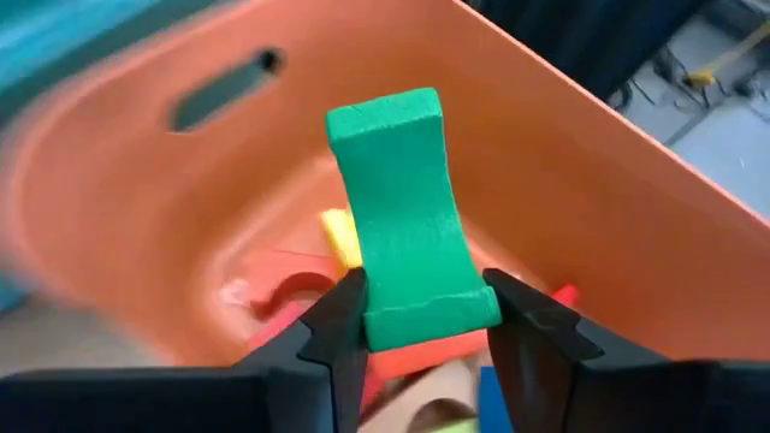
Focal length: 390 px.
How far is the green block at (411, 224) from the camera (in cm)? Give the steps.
Real size: about 6.2 cm
Opposite edges: (383, 97), (436, 338)
Size in the image = sqrt((436 - 383)^2 + (338 - 97)^2) = 247 px
Depth = focal length * real size / size in the image = 390 * 6.2 / 247 = 9.8 cm
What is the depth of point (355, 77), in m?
0.204
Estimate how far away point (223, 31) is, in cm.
14.4
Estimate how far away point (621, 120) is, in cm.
15.0
